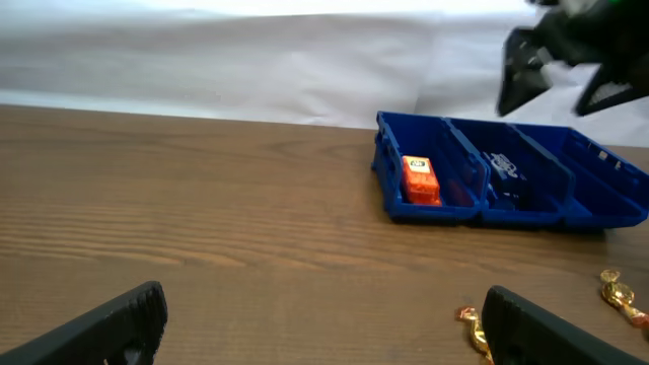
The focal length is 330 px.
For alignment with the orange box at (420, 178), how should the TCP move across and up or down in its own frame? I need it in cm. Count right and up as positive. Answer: [11, -10]
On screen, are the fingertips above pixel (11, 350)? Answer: yes
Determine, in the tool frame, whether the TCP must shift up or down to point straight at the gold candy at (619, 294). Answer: down
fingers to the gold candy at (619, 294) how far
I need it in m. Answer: 0.37
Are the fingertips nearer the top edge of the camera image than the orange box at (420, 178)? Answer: no
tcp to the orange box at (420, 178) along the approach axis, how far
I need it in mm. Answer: 294
